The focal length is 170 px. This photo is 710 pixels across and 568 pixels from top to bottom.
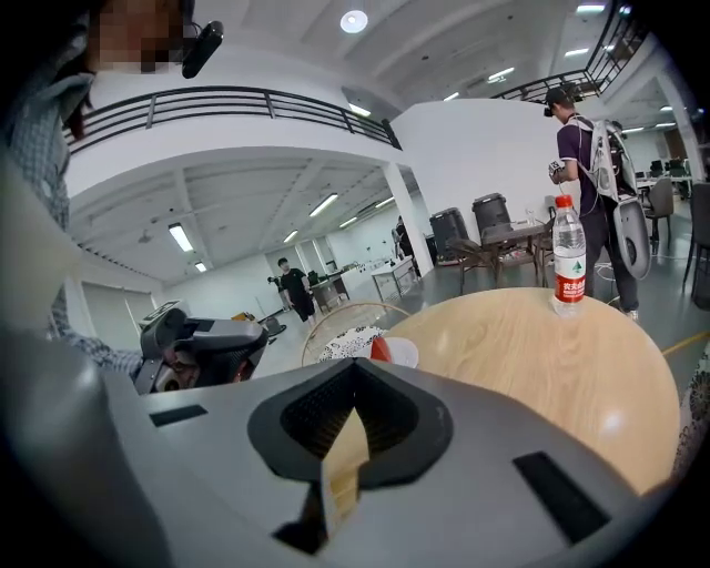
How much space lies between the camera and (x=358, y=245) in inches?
215.94

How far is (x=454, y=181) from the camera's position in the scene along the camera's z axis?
2.74 m

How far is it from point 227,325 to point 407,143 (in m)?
4.47

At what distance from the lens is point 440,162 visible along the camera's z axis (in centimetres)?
278.0

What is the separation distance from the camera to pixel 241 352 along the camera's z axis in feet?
0.47

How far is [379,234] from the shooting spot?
5.42 meters

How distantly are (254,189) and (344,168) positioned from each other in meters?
1.73

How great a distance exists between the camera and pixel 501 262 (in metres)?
1.36

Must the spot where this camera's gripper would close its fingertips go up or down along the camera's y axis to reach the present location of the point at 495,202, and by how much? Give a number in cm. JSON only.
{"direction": "up", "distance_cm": 124.6}

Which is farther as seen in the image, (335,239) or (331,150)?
(335,239)

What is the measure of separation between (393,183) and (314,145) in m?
1.78

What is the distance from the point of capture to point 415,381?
2.83 inches

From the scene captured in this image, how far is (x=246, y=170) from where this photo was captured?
186.8cm

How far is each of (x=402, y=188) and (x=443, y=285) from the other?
200.1 cm

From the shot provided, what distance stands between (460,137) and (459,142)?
4.56 inches

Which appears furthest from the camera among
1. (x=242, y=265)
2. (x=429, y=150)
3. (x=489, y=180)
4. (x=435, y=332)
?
(x=242, y=265)

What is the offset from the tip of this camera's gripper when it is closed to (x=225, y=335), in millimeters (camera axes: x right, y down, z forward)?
(-120, 4, 31)

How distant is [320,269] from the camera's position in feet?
17.57

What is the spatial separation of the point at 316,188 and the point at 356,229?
2.36m

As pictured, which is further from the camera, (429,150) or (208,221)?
(429,150)

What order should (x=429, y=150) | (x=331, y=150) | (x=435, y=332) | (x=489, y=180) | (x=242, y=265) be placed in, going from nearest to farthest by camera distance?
(x=435, y=332)
(x=331, y=150)
(x=489, y=180)
(x=429, y=150)
(x=242, y=265)

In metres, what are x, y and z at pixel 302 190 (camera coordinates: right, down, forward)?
(-1.037, -1.744, 3.048)

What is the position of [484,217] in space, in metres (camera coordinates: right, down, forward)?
(2.139, -0.985, 2.276)

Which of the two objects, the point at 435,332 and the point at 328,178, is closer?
the point at 435,332

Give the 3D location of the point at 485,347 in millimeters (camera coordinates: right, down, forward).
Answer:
(242, 130, 250)

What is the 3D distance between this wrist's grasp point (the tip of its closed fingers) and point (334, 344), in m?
0.63

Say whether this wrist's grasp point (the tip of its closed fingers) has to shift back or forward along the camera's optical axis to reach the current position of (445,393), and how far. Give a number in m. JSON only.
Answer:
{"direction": "back", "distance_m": 0.049}
